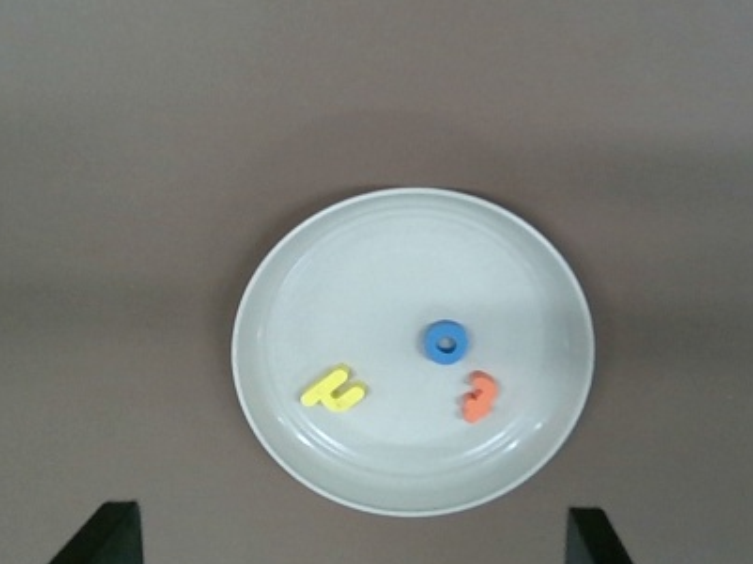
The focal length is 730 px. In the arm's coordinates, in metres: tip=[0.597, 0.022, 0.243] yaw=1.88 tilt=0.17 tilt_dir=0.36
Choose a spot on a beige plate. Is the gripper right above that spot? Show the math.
Beige plate: pixel (367, 258)
Going straight down, the gripper lands at: (380, 242)
Error right in the image: about -0.007 m
Error up in the image: about -0.009 m
Image right, in the arm's axes = (cos(yaw), sin(yaw)) = (cos(1.88), sin(1.88)) = (-0.304, 0.953)
Image up, in the arm's axes = (-sin(yaw), cos(yaw)) = (-0.953, -0.304)
Move = error right * image right + error up * image up = -0.007 * (-0.304, 0.953) + (-0.009) * (-0.953, -0.304) = (0.011, -0.004) m
Target = tip + move = (0.597, 0.022) + (0.011, -0.004) = (0.608, 0.018) m
Distance to move = sqrt(0.011^2 + (-0.004)^2) = 0.012 m
Lined up (within 0.02 m)? 0.012 < 0.02, so yes
